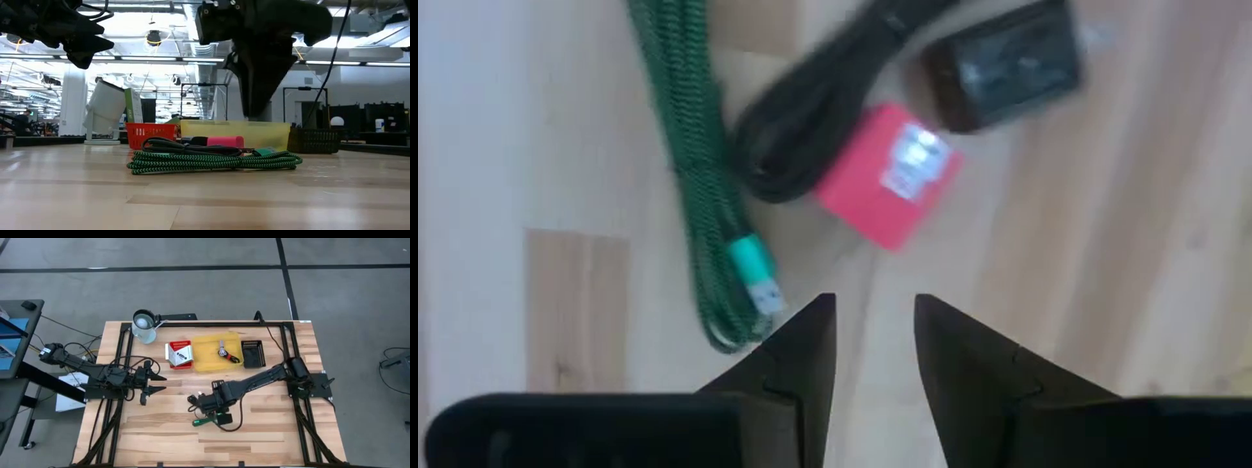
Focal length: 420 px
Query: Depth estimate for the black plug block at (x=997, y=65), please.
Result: ~12.7 cm
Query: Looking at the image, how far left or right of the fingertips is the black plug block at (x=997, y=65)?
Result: Right: 3.8 cm
